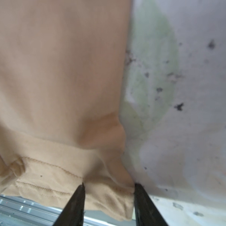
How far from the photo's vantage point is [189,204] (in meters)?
0.088

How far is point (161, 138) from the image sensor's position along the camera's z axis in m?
0.070

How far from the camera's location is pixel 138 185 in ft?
0.282

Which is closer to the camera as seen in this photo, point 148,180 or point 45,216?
point 148,180

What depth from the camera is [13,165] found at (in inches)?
4.15

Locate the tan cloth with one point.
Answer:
[30,78]

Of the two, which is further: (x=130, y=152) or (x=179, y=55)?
(x=130, y=152)

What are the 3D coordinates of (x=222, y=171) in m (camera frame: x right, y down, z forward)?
(0.060, 0.030, 0.070)

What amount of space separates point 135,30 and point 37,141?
8.9 cm

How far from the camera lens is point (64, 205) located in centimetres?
12.6

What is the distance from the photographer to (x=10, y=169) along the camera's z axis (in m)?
0.105

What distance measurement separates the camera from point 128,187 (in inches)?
3.60

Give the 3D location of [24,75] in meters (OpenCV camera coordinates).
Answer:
(-0.043, -0.017, 0.061)

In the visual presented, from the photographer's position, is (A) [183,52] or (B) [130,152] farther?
(B) [130,152]

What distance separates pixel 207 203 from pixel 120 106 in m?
0.085

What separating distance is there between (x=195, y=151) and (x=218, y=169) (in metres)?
0.017

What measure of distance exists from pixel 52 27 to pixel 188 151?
0.084 metres

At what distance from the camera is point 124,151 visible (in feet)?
0.262
